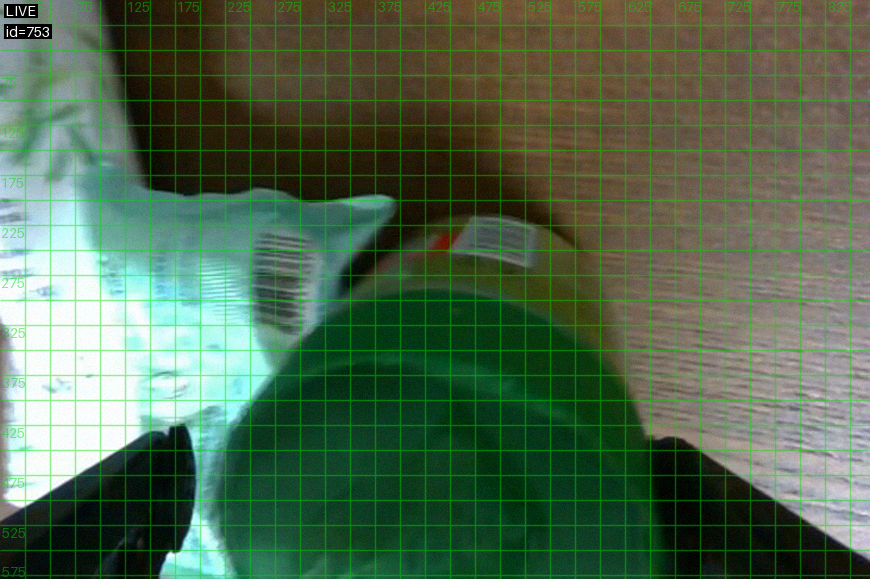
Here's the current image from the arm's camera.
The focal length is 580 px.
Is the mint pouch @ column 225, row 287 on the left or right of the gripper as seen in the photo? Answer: Left.
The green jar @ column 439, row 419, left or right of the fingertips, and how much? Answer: Right by 4 millimetres.
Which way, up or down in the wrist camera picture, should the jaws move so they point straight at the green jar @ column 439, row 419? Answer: Up.
